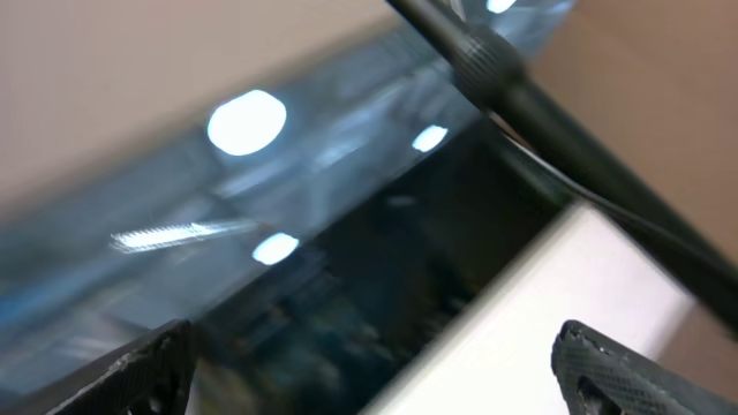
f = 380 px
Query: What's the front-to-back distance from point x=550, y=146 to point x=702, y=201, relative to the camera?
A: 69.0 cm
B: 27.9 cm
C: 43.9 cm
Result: A
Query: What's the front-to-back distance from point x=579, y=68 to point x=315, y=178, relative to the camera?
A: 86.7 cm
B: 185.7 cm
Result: A
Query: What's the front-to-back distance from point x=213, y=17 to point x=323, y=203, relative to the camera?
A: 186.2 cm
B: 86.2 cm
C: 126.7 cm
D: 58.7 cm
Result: C
